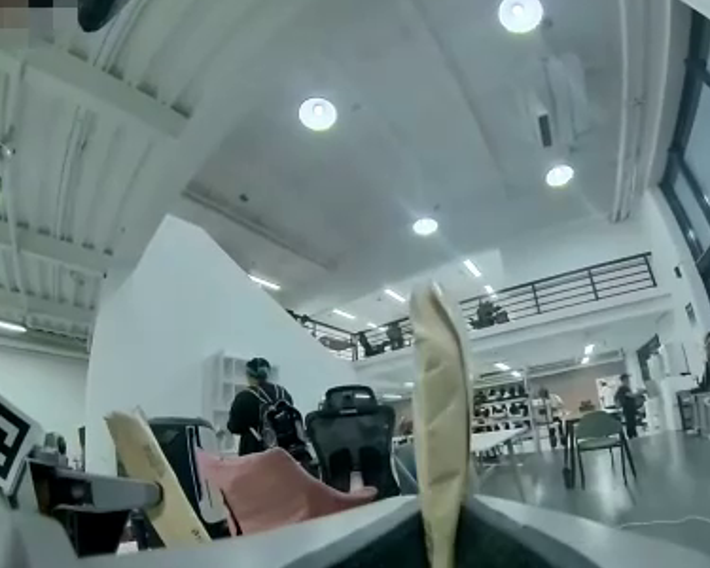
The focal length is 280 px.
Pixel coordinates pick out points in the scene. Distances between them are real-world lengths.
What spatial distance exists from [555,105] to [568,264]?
10.466 feet

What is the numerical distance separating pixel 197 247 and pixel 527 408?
19.903 ft

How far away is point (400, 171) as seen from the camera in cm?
576.2

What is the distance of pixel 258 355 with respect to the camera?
3975mm

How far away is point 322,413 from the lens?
1530mm

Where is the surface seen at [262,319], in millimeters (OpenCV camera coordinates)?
(-1349, 469, 4270)

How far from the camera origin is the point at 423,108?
464.1 centimetres

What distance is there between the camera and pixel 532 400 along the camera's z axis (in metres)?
4.469

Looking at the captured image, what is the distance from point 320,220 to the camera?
706.1cm

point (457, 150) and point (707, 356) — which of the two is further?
point (457, 150)

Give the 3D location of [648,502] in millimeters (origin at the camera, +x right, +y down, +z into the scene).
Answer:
(2006, 1481, 905)

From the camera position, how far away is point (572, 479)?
1.751 meters

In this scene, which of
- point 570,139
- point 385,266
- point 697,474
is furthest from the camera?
point 385,266

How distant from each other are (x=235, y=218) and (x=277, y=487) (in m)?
6.863

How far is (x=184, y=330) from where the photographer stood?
325.8 cm

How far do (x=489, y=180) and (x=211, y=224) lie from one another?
248.09 inches

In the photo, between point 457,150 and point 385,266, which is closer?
point 457,150

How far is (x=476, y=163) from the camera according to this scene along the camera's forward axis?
5301 mm

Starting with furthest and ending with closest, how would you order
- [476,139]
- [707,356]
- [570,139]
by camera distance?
[476,139] > [570,139] > [707,356]

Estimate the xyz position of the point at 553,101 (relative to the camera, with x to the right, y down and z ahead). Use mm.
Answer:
(2649, -2938, 3422)

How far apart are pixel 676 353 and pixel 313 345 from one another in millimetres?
6509

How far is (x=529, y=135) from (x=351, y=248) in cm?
488.9

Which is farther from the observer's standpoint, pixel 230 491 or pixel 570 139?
pixel 570 139
